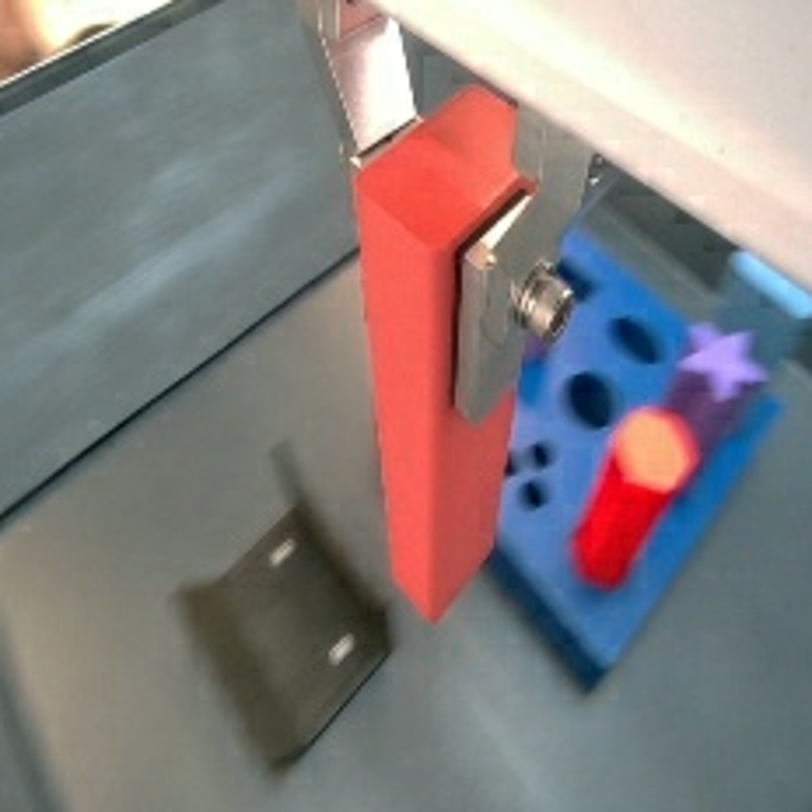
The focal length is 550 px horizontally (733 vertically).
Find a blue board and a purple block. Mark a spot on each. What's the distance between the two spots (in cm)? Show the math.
Blue board: at (621, 348), depth ≈ 48.6 cm
Purple block: at (719, 379), depth ≈ 31.1 cm
Difference across the image ≈ 3.9 cm
Depth difference = 48.6 − 31.1 = 17.5 cm
Straight-line distance = √(difference across the image² + depth difference²) = √(3.9² + 17.5²) = 17.9 cm
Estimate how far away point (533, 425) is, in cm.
42.1
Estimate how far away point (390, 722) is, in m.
0.382
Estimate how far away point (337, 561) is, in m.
0.380
